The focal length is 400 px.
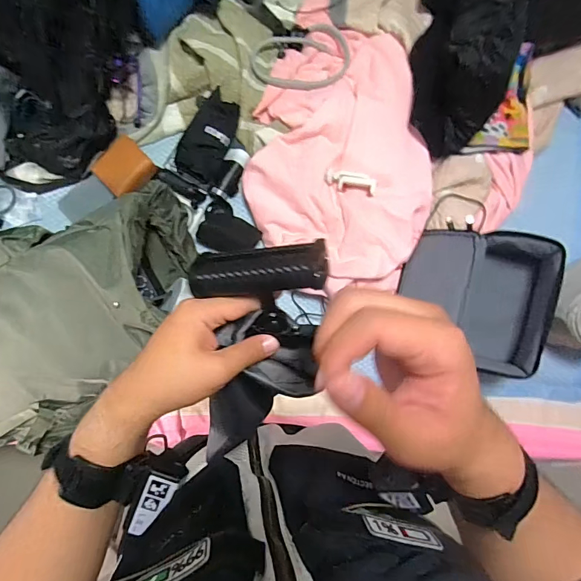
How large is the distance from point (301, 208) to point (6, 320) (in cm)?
57.1

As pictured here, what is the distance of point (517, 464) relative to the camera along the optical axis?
0.253m

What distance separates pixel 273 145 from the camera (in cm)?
84.2

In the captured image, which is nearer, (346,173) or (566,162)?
(346,173)

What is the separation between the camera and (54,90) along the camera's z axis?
0.776 m

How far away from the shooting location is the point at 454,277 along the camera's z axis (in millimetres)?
775

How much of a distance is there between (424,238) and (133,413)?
0.697m

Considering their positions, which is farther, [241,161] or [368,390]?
[241,161]

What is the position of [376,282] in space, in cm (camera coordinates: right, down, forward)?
(17.8, -1.5, 85.2)

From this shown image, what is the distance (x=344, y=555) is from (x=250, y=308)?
186 millimetres

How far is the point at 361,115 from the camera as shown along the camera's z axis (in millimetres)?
837

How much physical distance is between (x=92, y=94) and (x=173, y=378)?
70.8 cm

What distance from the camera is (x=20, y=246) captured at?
0.662m

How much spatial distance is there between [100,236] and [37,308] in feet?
0.498

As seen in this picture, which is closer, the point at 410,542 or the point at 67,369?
the point at 410,542

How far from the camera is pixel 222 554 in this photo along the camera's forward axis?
0.843ft

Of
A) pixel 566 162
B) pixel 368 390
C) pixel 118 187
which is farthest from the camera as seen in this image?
pixel 566 162

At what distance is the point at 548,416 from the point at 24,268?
1.063 meters

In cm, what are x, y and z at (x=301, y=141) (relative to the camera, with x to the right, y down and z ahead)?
(2.2, -30.1, 84.5)

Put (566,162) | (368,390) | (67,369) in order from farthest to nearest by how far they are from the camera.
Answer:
(566,162) > (67,369) > (368,390)

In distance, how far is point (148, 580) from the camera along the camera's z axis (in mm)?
256

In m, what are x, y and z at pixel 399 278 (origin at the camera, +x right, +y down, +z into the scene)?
(0.229, -0.024, 0.867)

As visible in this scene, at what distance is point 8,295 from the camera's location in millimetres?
639
